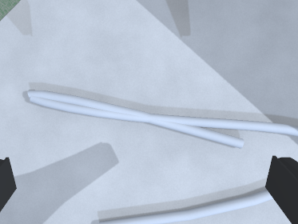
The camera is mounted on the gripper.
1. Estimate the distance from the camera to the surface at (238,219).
I'd say 16.3 centimetres.
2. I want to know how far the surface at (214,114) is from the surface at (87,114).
8.7 centimetres
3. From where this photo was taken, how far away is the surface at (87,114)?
About 16.1 centimetres from the camera.
